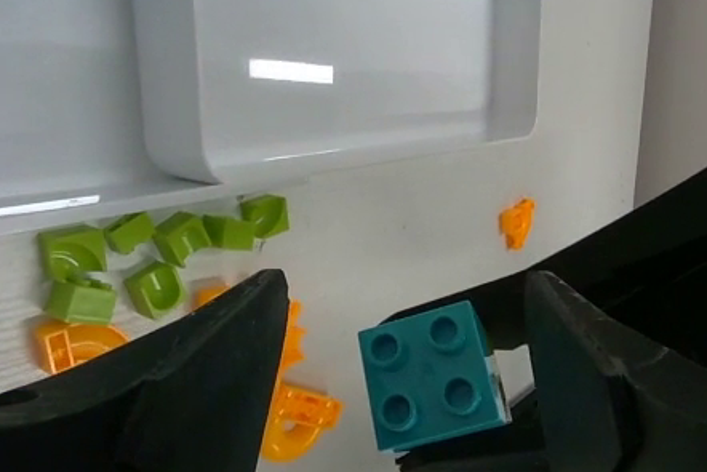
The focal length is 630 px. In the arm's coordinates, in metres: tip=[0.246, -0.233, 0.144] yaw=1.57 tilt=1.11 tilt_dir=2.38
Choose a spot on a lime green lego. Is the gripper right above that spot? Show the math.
Lime green lego: pixel (155, 287)
Spot straight below the gripper: (119, 220)
Offset right in the picture ≈ 0.011 m
Offset up in the picture ≈ -0.028 m
Picture right, in the arm's axes = (cos(yaw), sin(yaw)) = (cos(1.57), sin(1.57)) = (0.001, 1.000)
Picture up, in the arm's axes = (-sin(yaw), cos(yaw)) = (-1.000, 0.001)
Move = offset right × picture right + offset up × picture up = 0.011 × (0.001, 1.000) + (-0.028) × (-1.000, 0.001) = (0.028, 0.011) m
Target = tip + move = (0.246, -0.233) + (0.028, 0.011) = (0.274, -0.222) m
Length of the move = √(0.028² + 0.011²) = 0.030 m
Lined up (within 0.02 m)? 0.030 ≥ 0.02, so no
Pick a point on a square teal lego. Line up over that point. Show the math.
Square teal lego: pixel (429, 365)
Spot straight below the gripper: (119, 220)
Offset right in the picture ≈ 0.008 m
Offset up in the picture ≈ -0.025 m
Picture right, in the arm's axes = (cos(yaw), sin(yaw)) = (cos(1.57), sin(1.57)) = (0.001, 1.000)
Picture up, in the arm's axes = (-sin(yaw), cos(yaw)) = (-1.000, 0.001)
Move = offset right × picture right + offset up × picture up = 0.008 × (0.001, 1.000) + (-0.025) × (-1.000, 0.001) = (0.025, 0.008) m
Target = tip + move = (0.246, -0.233) + (0.025, 0.008) = (0.271, -0.225) m
Length of the move = √(0.025² + 0.008²) = 0.026 m
Lined up before moving (within 0.02 m)? 0.026 ≥ 0.02, so no
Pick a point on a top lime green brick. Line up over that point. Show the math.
Top lime green brick: pixel (266, 210)
Spot straight below the gripper: (119, 220)
Offset right in the picture ≈ 0.066 m
Offset up in the picture ≈ -0.006 m
Picture right, in the arm's axes = (cos(yaw), sin(yaw)) = (cos(1.57), sin(1.57)) = (0.001, 1.000)
Picture up, in the arm's axes = (-sin(yaw), cos(yaw)) = (-1.000, 0.001)
Move = offset right × picture right + offset up × picture up = 0.066 × (0.001, 1.000) + (-0.006) × (-1.000, 0.001) = (0.006, 0.066) m
Target = tip + move = (0.246, -0.233) + (0.006, 0.066) = (0.252, -0.167) m
Length of the move = √(0.006² + 0.066²) = 0.066 m
Lined up before moving (within 0.02 m)? 0.066 ≥ 0.02, so no
